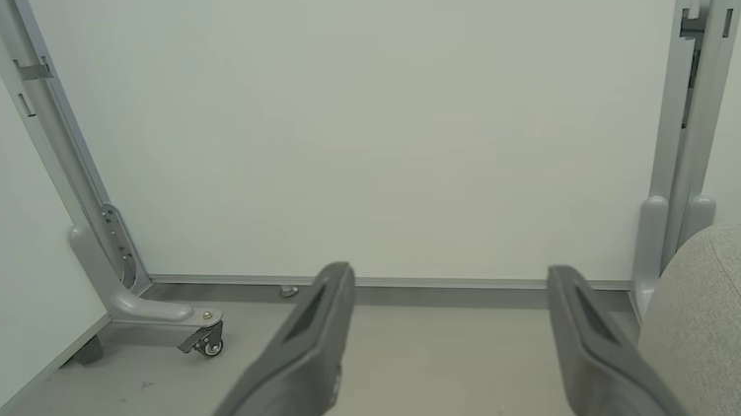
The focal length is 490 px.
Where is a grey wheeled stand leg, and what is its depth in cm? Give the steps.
Position in the image: (137, 312)
Edge pixels: (80, 262), (219, 351)
Span in the image = sqrt((219 - 80)^2 + (351 - 262)^2) = 165 px
Real span ≈ 26.2 cm
Distance = focal length * real span / span in the image = 490 * 26.2 / 165 = 77.8 cm
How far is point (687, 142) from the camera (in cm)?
66.7
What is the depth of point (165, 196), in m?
0.831
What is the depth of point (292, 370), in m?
0.083
